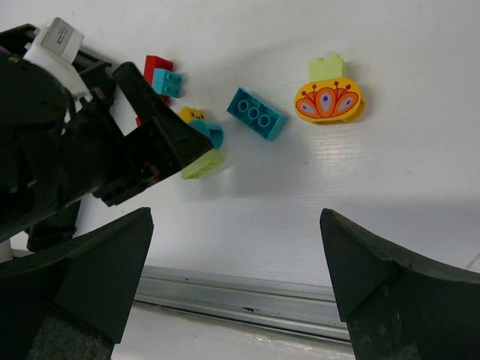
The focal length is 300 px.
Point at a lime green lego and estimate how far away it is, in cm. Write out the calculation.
Position in the image: (212, 159)
Edges: (183, 178), (221, 153)
Span in the image = √((221 - 183)² + (178 - 153)²) = 45 px
Real span ≈ 5.6 cm
Distance = focal length × real span / span in the image = 300 × 5.6 / 45 = 37.3 cm
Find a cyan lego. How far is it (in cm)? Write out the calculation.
Position in the image: (247, 109)
Edges: (232, 99), (280, 131)
Span in the image = √((280 - 232)² + (131 - 99)²) = 58 px
Real span ≈ 6.8 cm
Distance = focal length × real span / span in the image = 300 × 6.8 / 58 = 35.2 cm
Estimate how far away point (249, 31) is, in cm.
34.9
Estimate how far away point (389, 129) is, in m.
0.28
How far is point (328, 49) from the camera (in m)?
0.31
